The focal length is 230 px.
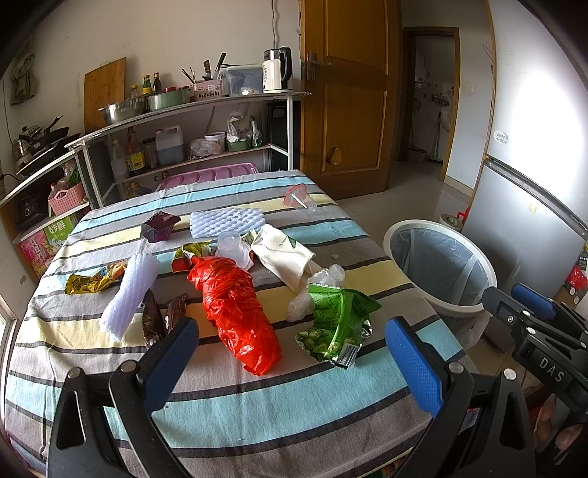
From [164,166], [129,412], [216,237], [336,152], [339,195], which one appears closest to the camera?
[129,412]

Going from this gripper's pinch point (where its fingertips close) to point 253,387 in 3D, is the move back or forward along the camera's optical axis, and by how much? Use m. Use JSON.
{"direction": "forward", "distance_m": 0.022}

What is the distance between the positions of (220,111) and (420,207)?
156.9cm

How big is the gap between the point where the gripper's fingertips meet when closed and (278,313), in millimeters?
84

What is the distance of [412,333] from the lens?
0.279 feet

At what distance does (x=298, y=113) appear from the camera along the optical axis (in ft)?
3.715

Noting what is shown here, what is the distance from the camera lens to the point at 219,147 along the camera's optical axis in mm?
1139

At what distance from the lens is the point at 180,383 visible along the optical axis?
0.487 feet

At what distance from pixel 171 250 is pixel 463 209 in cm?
220.7

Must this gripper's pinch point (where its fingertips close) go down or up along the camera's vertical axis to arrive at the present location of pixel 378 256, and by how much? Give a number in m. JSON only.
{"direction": "up", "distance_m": 0.030}

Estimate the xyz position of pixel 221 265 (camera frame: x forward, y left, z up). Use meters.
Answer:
(0.192, 0.060, -0.011)

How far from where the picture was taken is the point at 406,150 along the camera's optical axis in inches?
99.47

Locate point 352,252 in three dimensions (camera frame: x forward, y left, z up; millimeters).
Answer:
(282, -79, 0)

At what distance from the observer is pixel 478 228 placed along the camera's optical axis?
608 millimetres

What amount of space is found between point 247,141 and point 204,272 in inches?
48.05

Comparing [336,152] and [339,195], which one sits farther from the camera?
[339,195]

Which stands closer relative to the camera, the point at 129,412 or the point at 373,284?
the point at 129,412

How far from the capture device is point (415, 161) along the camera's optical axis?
2.674 metres

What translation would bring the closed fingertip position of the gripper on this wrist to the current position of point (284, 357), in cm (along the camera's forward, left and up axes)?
(4.3, 0.5, -5.2)

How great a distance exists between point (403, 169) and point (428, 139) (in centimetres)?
119.4

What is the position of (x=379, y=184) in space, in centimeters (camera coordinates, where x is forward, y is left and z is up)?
(161.1, -68.7, 52.9)

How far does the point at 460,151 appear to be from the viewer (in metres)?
1.747

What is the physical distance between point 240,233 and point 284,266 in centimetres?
10.1

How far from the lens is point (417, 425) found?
11.4cm

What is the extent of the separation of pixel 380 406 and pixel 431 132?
385.6 centimetres

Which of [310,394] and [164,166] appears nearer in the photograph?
[310,394]

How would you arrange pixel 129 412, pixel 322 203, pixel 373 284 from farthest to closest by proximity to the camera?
1. pixel 322 203
2. pixel 373 284
3. pixel 129 412
